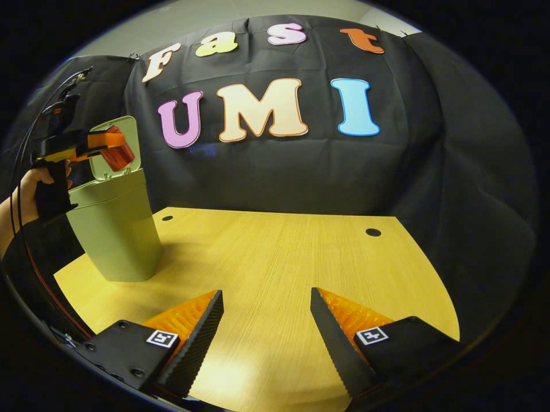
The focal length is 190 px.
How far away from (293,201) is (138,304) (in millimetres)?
616

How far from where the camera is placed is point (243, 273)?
0.372 m

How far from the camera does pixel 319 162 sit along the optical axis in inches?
24.92

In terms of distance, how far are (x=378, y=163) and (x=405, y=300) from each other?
0.512 m

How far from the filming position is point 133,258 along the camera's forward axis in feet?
0.998

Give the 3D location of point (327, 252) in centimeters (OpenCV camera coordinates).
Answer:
(13.1, 12.6, 43.8)

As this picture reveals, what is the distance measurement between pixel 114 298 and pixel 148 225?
22.8cm

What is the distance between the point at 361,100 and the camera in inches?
20.53

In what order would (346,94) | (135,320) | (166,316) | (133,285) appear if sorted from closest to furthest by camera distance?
(166,316) → (135,320) → (133,285) → (346,94)

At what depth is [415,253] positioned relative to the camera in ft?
1.268

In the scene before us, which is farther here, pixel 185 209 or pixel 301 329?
pixel 185 209

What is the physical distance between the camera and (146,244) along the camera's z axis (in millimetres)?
356

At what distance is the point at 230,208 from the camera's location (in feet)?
2.557

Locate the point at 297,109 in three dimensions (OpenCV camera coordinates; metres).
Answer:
(0.085, -0.392, 0.585)

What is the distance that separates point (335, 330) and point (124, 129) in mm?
591

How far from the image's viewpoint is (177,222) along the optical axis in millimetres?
661

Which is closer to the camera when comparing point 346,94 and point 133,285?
point 133,285

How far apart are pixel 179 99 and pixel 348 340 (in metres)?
0.992

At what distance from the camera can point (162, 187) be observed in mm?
833

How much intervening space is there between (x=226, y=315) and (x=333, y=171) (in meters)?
0.583

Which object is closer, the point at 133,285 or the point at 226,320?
the point at 226,320

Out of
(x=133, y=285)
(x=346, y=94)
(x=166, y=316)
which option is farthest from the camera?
(x=346, y=94)

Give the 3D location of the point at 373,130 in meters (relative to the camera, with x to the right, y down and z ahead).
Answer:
(0.345, -0.305, 0.547)
